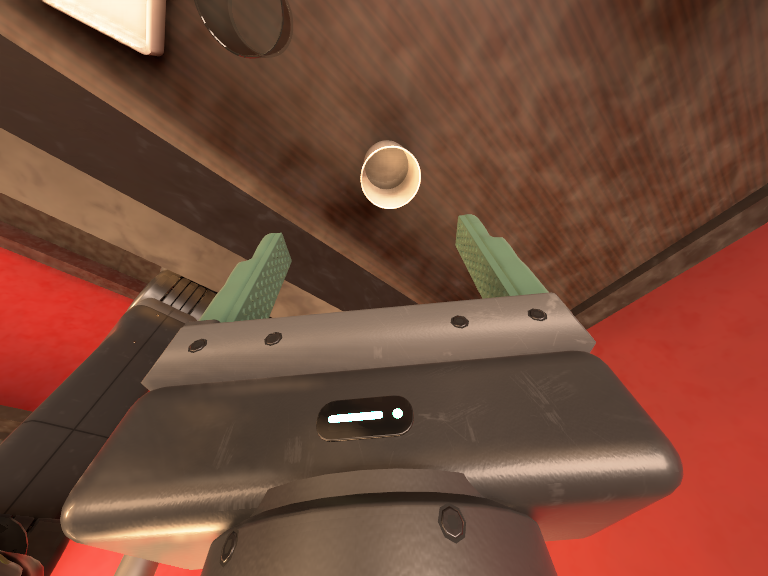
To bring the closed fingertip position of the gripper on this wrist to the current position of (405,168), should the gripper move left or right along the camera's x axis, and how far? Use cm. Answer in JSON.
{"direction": "right", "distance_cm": 4.0}

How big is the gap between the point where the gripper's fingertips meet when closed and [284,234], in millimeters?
242

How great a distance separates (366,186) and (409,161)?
0.075 metres

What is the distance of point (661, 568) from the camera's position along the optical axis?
833 mm

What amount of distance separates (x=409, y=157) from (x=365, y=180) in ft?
0.228

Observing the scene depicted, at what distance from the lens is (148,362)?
1.198 feet

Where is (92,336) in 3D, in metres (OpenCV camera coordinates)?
(-1.552, 0.258, 1.438)

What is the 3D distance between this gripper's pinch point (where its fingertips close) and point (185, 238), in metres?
0.214

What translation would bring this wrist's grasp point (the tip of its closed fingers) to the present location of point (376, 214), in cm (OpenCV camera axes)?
(-0.5, -9.7, 30.1)

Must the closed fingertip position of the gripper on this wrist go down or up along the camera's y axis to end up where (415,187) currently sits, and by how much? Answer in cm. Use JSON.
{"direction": "up", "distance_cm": 10.9}

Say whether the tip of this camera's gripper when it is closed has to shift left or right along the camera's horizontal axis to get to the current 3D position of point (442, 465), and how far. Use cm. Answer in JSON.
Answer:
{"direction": "right", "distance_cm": 1.7}

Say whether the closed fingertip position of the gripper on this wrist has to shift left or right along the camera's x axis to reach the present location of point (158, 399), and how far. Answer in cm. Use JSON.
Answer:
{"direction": "left", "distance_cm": 4.3}

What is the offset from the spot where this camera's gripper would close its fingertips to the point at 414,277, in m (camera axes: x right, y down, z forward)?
(0.069, 0.008, 0.387)

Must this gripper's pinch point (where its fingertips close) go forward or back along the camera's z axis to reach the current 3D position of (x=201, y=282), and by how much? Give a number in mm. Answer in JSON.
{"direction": "forward", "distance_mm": 135}

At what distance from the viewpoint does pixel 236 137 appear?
1.243ft

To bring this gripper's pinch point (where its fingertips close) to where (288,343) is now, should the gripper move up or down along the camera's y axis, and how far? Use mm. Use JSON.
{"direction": "down", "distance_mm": 44}

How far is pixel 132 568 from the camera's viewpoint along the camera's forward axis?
39.7 centimetres

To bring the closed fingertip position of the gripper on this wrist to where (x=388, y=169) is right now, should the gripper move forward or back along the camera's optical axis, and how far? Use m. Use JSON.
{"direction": "forward", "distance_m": 0.250}

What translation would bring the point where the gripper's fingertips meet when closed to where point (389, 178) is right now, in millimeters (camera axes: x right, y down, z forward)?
(16, -141, 258)

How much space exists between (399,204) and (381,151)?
8.7 cm
